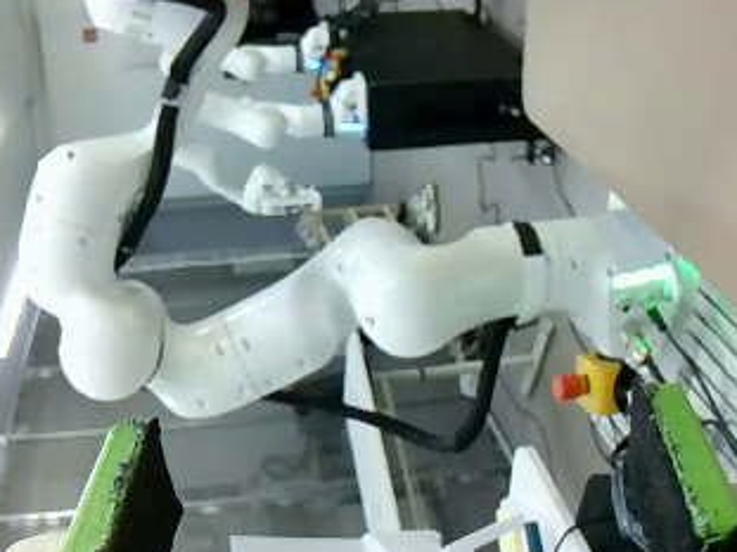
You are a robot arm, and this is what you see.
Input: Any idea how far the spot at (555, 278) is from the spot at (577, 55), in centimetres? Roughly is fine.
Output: 24
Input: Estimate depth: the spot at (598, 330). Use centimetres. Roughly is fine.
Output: 94
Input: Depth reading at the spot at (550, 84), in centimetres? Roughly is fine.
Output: 94
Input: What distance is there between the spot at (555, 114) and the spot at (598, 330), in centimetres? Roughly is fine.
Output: 25
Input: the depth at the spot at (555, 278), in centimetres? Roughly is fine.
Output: 93
